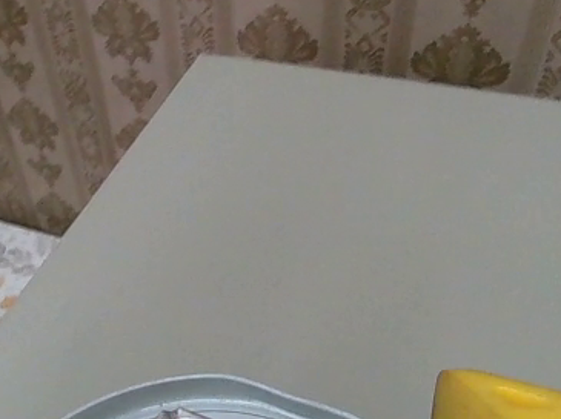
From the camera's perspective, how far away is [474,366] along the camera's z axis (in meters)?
0.214

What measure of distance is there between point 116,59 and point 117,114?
66mm

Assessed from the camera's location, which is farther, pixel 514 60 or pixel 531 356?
pixel 514 60

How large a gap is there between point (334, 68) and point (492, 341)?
315mm

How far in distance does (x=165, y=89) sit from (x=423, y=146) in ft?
1.051

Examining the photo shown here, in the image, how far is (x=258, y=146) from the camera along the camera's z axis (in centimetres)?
29.9

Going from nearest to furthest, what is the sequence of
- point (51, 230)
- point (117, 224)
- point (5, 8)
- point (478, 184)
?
point (117, 224) → point (478, 184) → point (5, 8) → point (51, 230)

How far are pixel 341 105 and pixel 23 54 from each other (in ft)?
1.301

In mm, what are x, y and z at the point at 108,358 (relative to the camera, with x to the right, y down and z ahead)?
(-62, 53, 212)

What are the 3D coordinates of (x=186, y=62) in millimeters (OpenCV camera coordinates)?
(-84, -132, 526)

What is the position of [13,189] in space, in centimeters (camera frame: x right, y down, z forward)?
(-34.2, -2.5, 73.2)

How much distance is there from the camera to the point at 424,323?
8.90 inches

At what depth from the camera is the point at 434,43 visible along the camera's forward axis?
17.87 inches

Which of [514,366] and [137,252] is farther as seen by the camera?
[137,252]

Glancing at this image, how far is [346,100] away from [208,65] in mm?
89

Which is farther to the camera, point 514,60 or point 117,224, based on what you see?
point 514,60

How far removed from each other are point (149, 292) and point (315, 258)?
0.222 feet

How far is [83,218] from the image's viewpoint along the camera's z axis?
26.1 centimetres

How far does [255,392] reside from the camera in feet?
0.332

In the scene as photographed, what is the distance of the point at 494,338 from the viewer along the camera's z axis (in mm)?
222

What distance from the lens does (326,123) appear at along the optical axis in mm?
313

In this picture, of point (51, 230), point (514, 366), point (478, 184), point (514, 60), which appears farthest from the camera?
point (51, 230)

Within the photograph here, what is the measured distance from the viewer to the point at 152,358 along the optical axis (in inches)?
8.36
